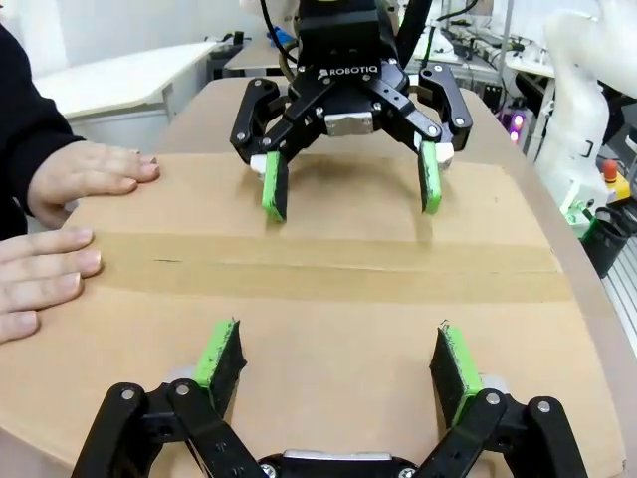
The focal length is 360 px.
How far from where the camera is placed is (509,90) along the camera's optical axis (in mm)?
1814

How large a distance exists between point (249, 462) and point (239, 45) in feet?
9.792

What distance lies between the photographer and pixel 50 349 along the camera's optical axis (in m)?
0.150

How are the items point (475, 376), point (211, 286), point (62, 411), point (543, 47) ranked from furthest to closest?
point (543, 47) > point (211, 286) > point (62, 411) > point (475, 376)

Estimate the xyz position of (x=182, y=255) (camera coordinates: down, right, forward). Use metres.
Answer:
(0.006, -0.080, 0.202)

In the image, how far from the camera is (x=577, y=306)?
16.7cm

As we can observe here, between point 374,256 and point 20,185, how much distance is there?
0.329 metres

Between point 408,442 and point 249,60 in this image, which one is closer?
point 408,442

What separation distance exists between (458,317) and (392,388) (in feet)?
0.172

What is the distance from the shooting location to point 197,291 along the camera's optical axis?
0.182 m

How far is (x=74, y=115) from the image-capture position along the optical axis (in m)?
0.739

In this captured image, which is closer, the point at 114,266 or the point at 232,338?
the point at 232,338

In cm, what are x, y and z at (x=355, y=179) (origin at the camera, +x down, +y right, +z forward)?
(-4.6, 2.6, 25.5)

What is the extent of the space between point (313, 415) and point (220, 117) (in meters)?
0.565

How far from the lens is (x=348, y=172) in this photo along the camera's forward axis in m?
0.263

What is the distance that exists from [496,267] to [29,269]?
0.927 ft

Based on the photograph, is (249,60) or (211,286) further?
(249,60)

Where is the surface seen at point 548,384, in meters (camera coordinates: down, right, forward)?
(0.065, 0.107, 0.136)

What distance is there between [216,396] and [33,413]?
11.0 centimetres

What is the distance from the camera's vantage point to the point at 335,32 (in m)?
0.196

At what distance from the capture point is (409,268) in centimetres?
19.4

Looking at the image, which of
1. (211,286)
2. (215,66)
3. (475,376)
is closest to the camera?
(475,376)

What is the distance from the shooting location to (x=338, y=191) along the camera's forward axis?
0.803 ft
